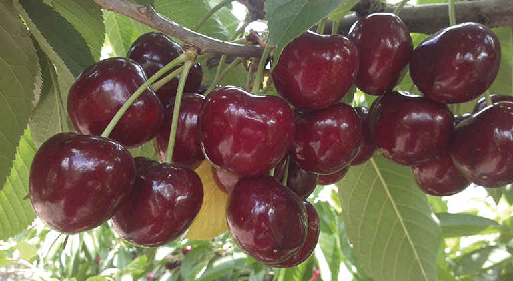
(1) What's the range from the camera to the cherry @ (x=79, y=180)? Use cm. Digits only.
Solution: 11.6
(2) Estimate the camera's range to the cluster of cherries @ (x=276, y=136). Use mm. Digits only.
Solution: 129
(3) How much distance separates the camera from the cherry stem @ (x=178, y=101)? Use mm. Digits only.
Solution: 135
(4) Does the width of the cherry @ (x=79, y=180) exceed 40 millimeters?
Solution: no
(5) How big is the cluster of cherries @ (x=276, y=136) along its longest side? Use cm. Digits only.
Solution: 13.7
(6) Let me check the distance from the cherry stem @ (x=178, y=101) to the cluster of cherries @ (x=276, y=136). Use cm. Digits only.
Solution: 2.9
